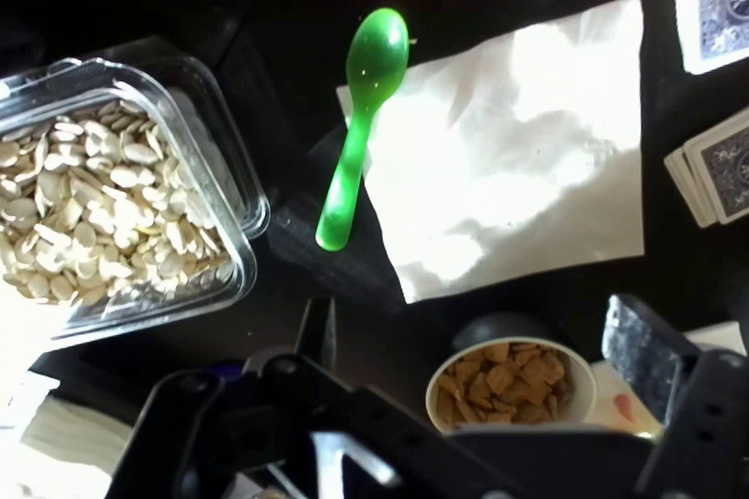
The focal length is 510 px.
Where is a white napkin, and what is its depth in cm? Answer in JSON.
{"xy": [520, 160], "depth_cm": 31.5}
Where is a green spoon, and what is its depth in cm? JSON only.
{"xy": [359, 121], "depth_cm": 30.0}
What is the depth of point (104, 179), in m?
0.300
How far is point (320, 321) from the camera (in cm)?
13.6
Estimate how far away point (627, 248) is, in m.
0.344
